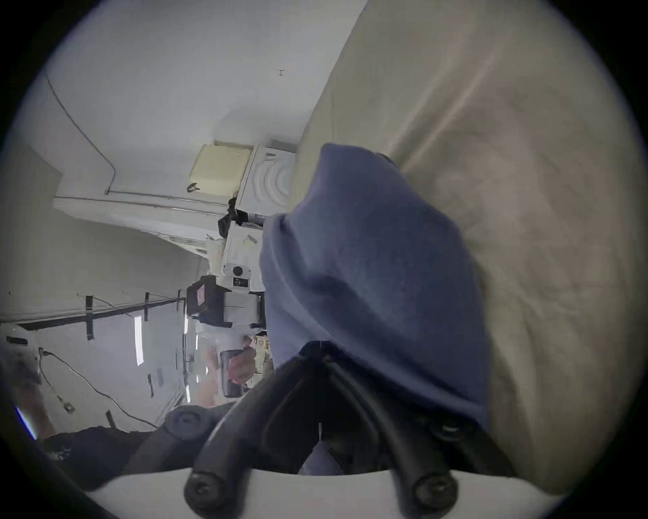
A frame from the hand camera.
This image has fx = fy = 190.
Input: Tell me which of the point at <191, 243> and the point at <213, 258> sits nearer to the lens. Reply in plain English.
Output: The point at <213, 258> is closest.
Input: Need to know the nearer one: the point at <218, 236> or the point at <168, 281>. Reply in plain English.
Output: The point at <218, 236> is closer to the camera.
Input: The point at <163, 285> and the point at <223, 188>: which of them is farther from the lens? Reply in plain English.
Output: Farther: the point at <163, 285>
Input: How far is the point at <245, 196> to the point at <168, 281> in feet? Reply in plain English.
Output: It comes to 21.2 feet.
Input: What is the true 3D distance from the point at <191, 243> to the point at <163, 285> in feet? Reply in plain English.
Output: Roughly 13.5 feet.
